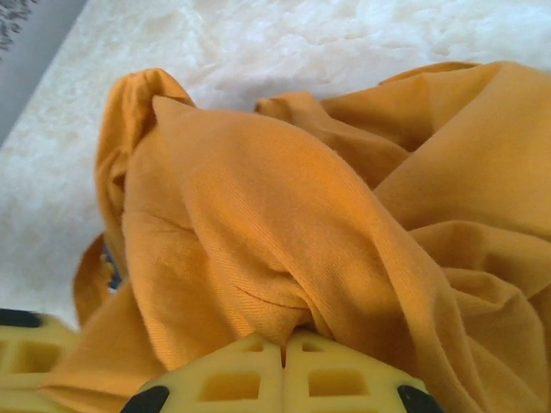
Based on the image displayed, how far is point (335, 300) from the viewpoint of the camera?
0.257ft

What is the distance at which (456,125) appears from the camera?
14.1 cm

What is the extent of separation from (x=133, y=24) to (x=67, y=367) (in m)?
0.498

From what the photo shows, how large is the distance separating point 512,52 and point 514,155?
0.134m

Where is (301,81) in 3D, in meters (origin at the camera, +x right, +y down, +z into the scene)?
(0.022, -0.104, 0.300)

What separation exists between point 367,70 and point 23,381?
0.890 feet

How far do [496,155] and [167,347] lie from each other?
0.438 feet

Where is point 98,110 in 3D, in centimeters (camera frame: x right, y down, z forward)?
(-21.3, -11.5, 43.3)

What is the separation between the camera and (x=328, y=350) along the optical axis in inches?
2.88

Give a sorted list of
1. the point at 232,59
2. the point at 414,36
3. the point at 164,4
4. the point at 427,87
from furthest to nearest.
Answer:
the point at 164,4, the point at 232,59, the point at 414,36, the point at 427,87

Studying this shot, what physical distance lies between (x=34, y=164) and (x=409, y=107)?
46.3cm

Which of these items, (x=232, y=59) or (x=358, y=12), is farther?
(x=232, y=59)

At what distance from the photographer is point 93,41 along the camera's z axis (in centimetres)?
51.5

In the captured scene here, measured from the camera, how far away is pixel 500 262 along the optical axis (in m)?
0.128

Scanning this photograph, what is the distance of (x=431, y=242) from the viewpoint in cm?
12.7

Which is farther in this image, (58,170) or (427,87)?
(58,170)

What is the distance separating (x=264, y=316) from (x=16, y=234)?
1.460 ft

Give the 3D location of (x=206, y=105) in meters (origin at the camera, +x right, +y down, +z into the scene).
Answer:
(-0.066, -0.097, 0.345)

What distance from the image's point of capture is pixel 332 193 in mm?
86

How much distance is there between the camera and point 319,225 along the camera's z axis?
8.4 cm

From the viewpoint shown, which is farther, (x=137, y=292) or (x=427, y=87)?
(x=427, y=87)

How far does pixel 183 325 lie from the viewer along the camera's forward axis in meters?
0.095

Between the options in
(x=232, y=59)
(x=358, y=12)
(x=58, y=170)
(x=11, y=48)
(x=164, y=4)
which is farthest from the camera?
(x=11, y=48)
